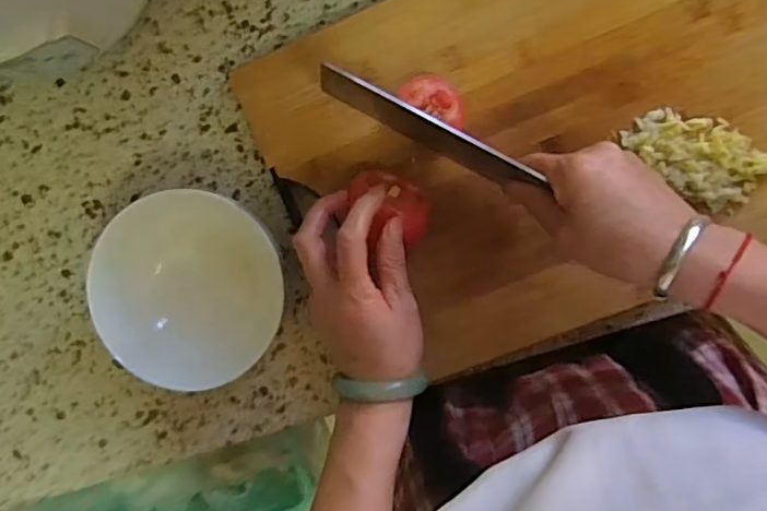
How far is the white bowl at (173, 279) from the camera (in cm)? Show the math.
Opposite edges: (184, 189), (184, 393)
Physical span ≈ 16.6 cm
Span in pixels = 393 − 189 = 204 px
Focal length ≈ 620 px
Distance = focal length × physical span / span in pixels = 620 × 16.6 / 204 = 50.5 cm
